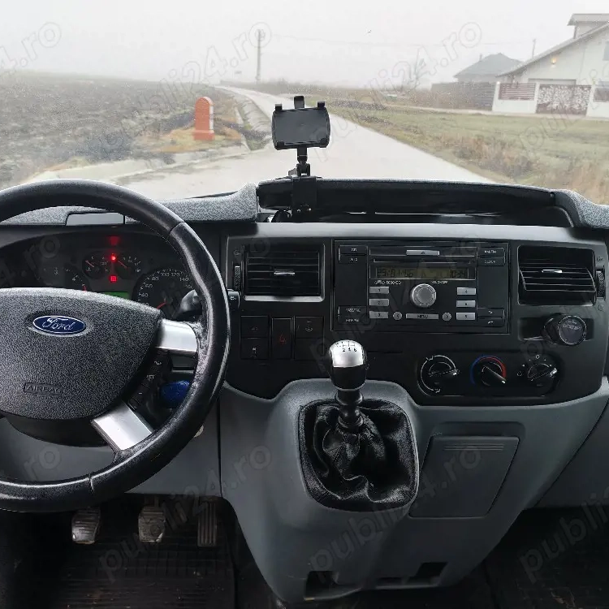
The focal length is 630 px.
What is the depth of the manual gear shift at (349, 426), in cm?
73.5
